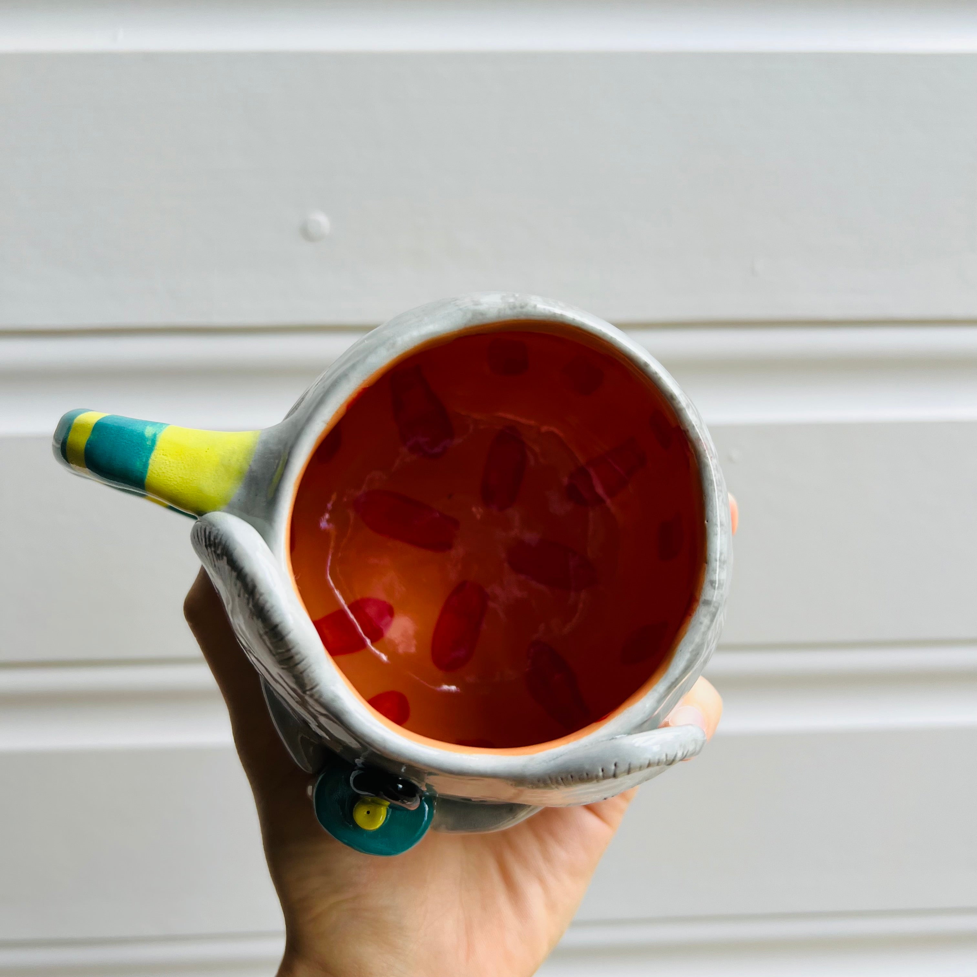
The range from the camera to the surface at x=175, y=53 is 0.35m.
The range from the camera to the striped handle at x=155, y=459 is 0.23m.
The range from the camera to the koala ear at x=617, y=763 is 0.22m.
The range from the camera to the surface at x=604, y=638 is 0.30m.
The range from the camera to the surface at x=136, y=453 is 0.23m.
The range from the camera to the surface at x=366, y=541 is 0.30m.
